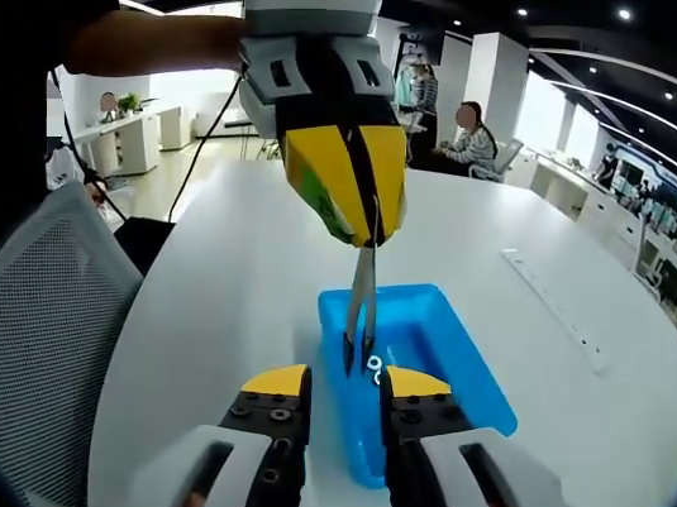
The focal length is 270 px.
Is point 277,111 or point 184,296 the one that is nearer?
point 277,111

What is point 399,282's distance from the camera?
337 millimetres

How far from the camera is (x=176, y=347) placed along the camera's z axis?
0.705ft

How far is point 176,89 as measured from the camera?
3134mm

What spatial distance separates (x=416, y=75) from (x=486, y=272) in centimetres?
206.4

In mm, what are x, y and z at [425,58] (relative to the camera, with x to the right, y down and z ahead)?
(581, -1324, 1394)

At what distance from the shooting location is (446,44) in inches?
121.43

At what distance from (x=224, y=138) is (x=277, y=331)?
4.514 m

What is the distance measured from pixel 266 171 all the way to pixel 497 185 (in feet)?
2.634

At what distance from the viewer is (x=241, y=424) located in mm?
66

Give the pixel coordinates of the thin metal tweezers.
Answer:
(361, 293)

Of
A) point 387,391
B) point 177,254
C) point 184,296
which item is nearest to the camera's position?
point 387,391

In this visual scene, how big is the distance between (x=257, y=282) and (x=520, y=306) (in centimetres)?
36.0

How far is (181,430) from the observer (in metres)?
0.151

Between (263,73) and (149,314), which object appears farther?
(149,314)

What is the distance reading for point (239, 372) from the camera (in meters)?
0.209

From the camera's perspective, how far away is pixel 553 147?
12.132 feet

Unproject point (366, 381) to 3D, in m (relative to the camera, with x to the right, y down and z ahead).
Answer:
(0.024, 0.113, 0.217)
